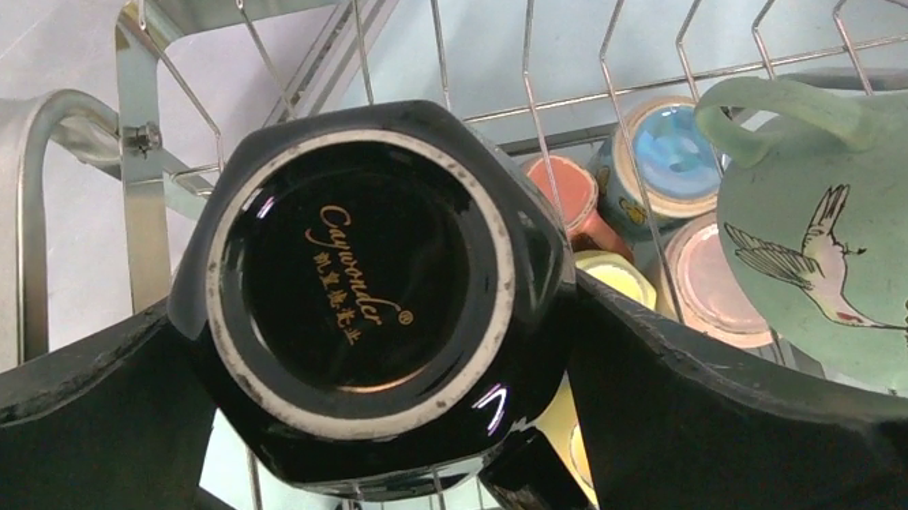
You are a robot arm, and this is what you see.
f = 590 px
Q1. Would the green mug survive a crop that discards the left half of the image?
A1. Yes

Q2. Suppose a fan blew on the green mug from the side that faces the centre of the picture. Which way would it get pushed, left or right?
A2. Right

